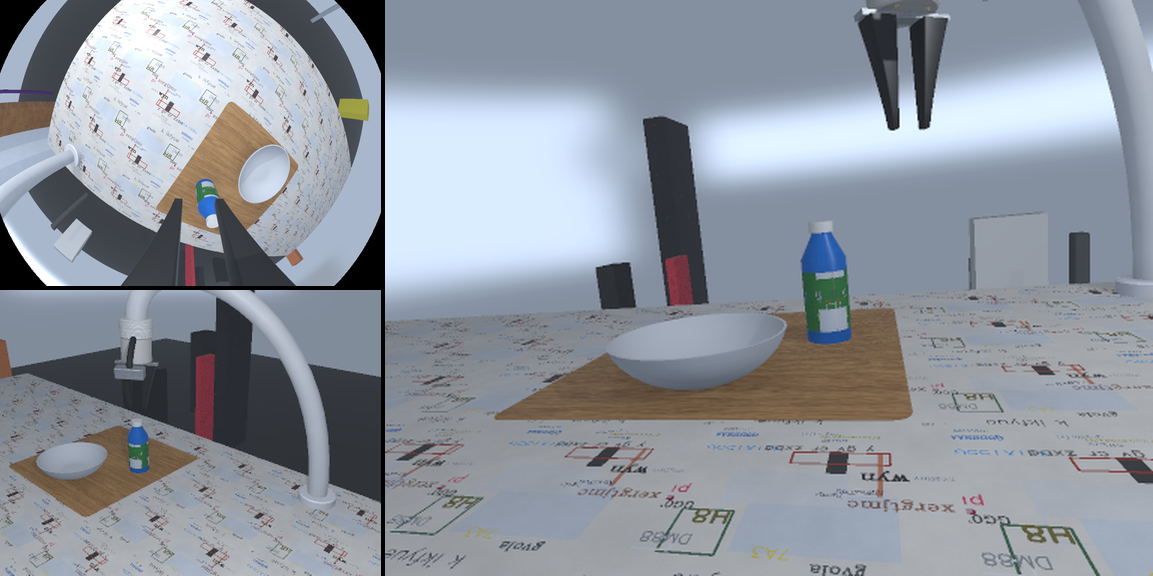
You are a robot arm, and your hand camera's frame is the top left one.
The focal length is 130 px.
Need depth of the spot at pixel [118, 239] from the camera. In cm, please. 146.0 cm
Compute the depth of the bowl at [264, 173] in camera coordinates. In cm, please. 35.5 cm
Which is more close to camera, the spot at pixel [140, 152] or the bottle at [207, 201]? The bottle at [207, 201]
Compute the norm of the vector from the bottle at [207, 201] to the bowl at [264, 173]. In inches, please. 9.1 in
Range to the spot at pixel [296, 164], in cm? 35.9 cm
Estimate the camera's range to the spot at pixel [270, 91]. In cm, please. 30.7 cm
